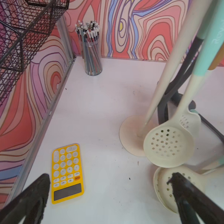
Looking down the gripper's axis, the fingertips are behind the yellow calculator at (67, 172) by 18.4 cm.
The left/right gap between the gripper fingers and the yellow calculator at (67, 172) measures 12.3 cm left.
